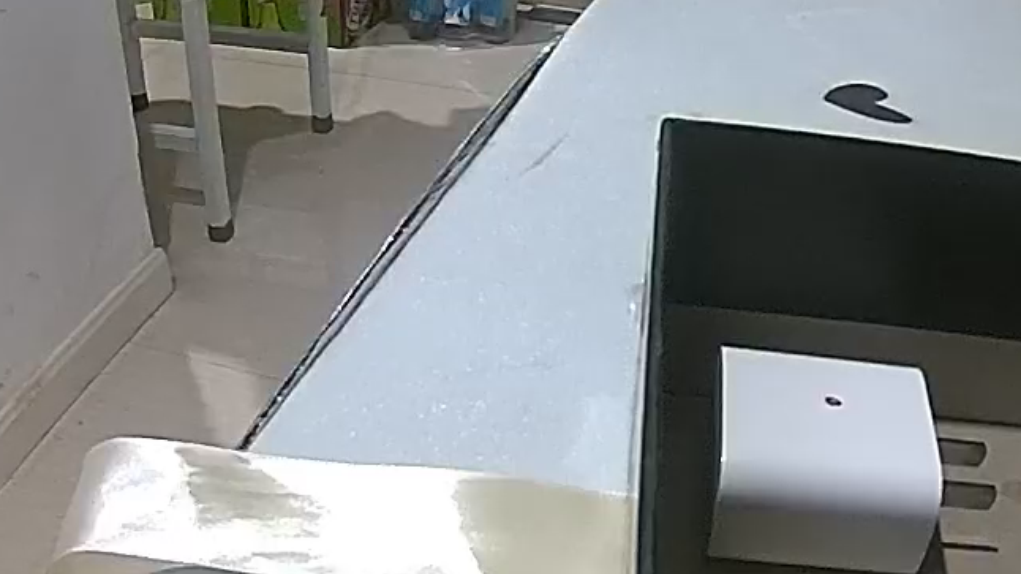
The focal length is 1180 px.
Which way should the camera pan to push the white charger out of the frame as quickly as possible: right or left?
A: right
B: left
B: left
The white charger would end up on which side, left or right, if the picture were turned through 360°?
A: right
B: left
A: right
